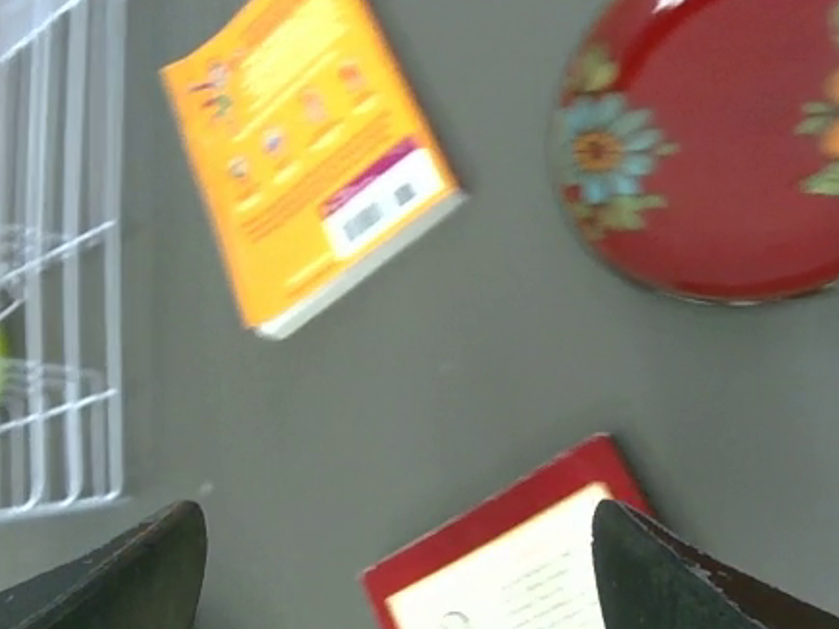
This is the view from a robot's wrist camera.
Input: If only the right half of the picture were blacked out, would the red plate located at x=778, y=109 be mostly blacked out too?
[A] no [B] yes
Output: [B] yes
Input: Suppose the robot wants the red plate located at x=778, y=109 dead centre in its view. Should it rotate the camera right or left?
[A] left [B] right
Output: [B] right
